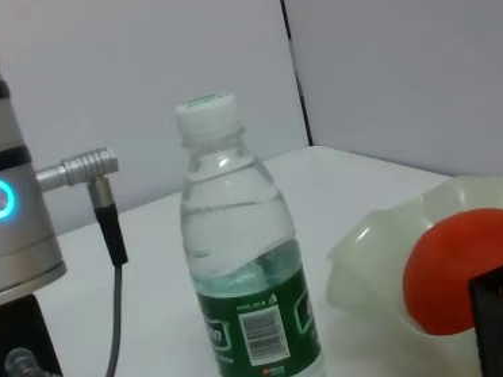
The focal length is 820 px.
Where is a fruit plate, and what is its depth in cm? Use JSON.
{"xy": [368, 261], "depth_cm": 52.1}
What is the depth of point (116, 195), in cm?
91.6
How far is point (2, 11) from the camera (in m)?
0.815
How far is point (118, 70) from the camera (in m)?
0.870
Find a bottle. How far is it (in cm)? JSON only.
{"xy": [241, 247], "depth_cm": 40.8}
